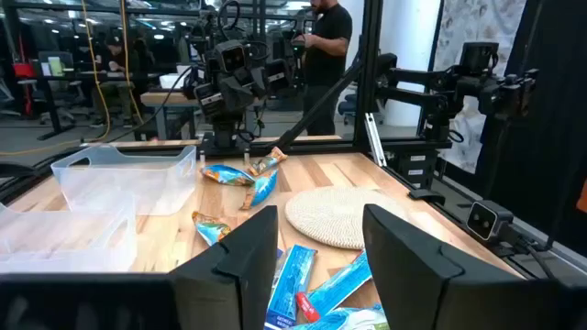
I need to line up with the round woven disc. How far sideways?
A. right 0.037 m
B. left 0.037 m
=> A
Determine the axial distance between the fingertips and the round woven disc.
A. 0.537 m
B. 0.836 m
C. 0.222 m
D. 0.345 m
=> D
